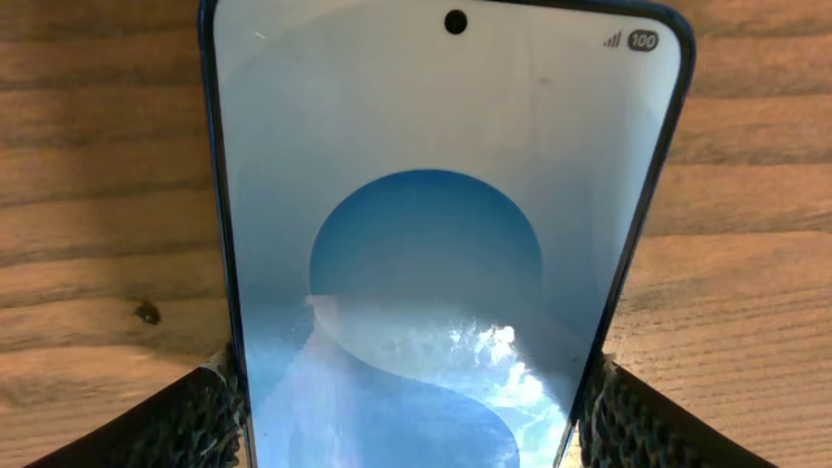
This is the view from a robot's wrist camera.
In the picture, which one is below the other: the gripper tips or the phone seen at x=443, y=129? the gripper tips
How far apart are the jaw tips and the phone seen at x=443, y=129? 58 mm
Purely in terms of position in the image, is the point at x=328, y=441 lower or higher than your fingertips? lower
